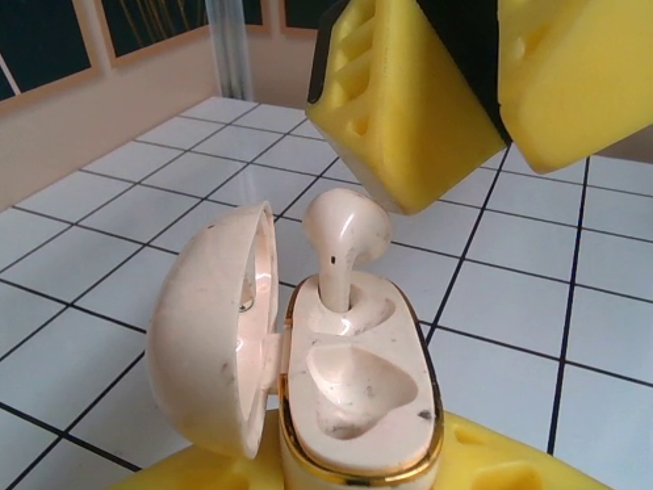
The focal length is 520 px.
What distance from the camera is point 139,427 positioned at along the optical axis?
1.156 feet

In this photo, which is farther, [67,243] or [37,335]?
[67,243]

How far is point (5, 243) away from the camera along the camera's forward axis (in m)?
0.541

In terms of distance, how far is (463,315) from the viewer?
0.431 m

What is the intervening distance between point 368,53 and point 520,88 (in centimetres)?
4.6

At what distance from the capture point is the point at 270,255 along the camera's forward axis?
3.50 inches

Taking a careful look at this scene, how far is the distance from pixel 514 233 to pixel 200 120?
1.665 feet

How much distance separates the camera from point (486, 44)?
0.498 ft

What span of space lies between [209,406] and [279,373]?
12 mm

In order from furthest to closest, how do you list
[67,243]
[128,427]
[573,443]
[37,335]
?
[67,243] → [37,335] → [128,427] → [573,443]

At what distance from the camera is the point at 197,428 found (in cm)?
6.9

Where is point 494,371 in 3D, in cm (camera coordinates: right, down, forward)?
(12.5, 9.4, 38.0)

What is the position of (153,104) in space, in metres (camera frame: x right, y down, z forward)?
(-0.256, -0.208, 0.776)

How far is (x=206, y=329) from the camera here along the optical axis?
6.9 cm

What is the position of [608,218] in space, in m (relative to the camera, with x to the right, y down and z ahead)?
(0.302, -0.028, 0.546)

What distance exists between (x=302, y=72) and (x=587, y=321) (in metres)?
0.623

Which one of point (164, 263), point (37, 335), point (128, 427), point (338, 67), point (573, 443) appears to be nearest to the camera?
point (338, 67)

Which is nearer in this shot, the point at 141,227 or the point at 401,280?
the point at 401,280

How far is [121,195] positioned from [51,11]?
0.725 ft

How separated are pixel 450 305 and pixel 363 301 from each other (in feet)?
1.209

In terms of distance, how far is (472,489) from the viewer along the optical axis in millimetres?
67

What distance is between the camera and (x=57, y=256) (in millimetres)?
519
